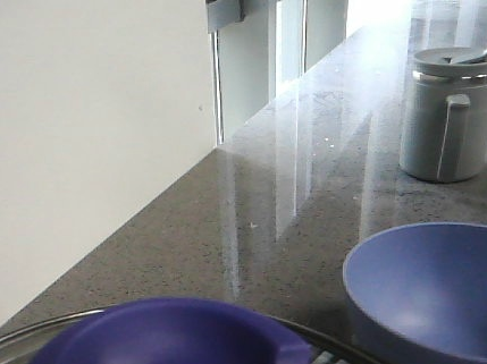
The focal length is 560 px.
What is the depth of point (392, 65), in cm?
103.0
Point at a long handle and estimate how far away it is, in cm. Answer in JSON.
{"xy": [459, 102], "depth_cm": 55.0}
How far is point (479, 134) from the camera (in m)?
0.58
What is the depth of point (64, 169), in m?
0.48
